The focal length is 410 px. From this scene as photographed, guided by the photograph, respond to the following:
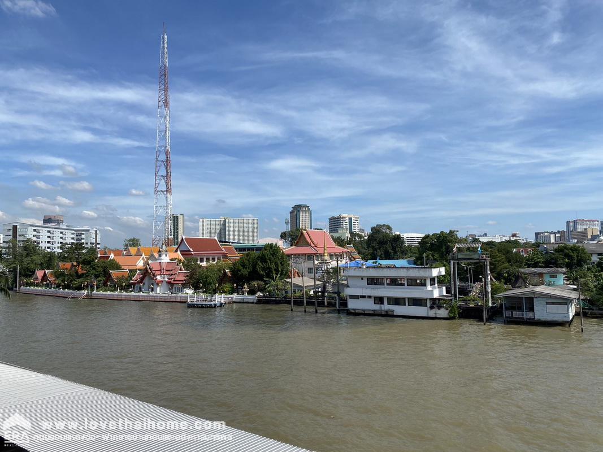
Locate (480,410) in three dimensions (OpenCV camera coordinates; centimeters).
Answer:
(614, 634, 1423)

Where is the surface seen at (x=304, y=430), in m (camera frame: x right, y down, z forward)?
(0.09, 6.39, 12.95)

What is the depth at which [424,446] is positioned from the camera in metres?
11.9

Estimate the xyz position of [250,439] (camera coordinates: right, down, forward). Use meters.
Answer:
(-1.10, 4.58, 8.89)

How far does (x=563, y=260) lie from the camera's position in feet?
176

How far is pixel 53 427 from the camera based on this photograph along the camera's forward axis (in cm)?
922

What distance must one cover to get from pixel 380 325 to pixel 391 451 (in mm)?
19434

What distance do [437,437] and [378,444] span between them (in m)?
1.85

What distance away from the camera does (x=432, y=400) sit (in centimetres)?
1513

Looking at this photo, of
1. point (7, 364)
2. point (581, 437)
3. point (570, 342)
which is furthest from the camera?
point (570, 342)

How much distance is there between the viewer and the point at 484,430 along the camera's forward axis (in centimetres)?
1276

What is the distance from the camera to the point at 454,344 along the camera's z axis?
24.0 metres

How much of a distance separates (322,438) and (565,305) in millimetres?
23765

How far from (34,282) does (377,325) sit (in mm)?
61854

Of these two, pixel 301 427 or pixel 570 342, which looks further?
pixel 570 342

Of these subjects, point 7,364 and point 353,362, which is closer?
point 7,364

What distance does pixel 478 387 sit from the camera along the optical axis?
1639 centimetres

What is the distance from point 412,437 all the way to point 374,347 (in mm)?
11257

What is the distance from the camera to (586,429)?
41.8 ft

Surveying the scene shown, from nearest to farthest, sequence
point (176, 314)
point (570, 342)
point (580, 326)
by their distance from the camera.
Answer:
point (570, 342) → point (580, 326) → point (176, 314)

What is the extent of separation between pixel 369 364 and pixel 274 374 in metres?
4.74

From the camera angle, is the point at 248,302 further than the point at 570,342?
Yes

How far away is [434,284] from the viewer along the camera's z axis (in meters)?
33.5
